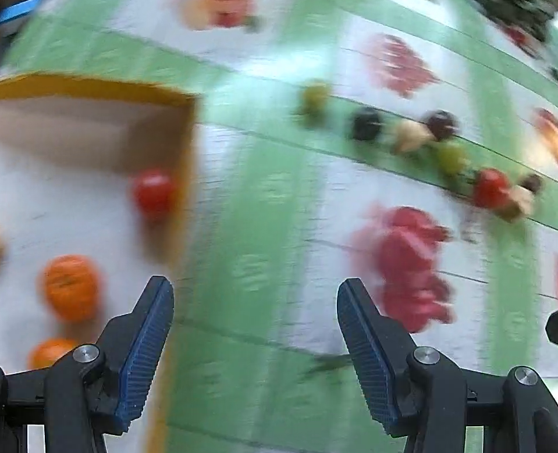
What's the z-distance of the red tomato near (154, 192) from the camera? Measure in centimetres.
approximately 19.1 cm
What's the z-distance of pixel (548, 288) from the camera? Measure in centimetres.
approximately 24.2 cm
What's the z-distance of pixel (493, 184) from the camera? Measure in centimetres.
approximately 23.9 cm
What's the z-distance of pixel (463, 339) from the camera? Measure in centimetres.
approximately 21.4 cm
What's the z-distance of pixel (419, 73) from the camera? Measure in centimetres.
approximately 30.9 cm
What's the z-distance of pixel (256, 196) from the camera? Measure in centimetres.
approximately 23.2 cm
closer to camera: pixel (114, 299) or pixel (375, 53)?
pixel (114, 299)
